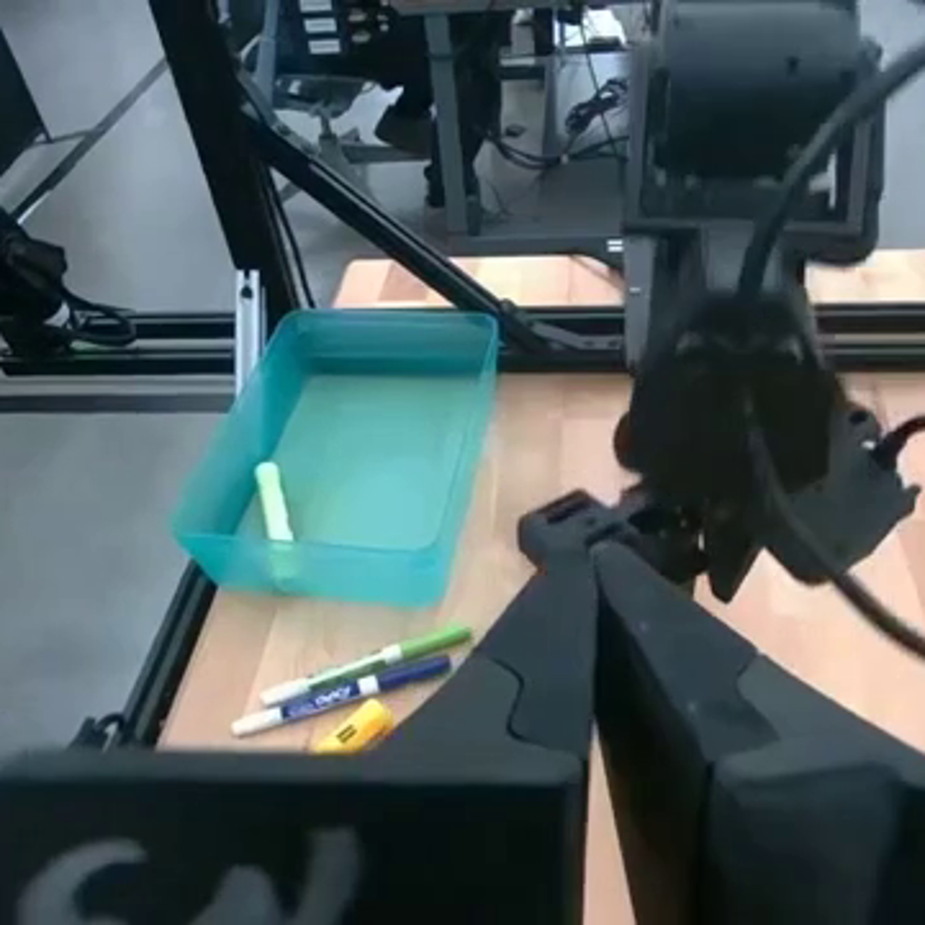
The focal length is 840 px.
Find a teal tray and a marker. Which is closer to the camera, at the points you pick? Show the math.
Teal tray: at (361, 409), depth ≈ 71.3 cm
Marker: at (417, 646), depth ≈ 52.9 cm
Depths: 52.9 < 71.3
Closer to the camera: marker
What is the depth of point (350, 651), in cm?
54.2
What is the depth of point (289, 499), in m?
0.644
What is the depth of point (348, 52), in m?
2.130
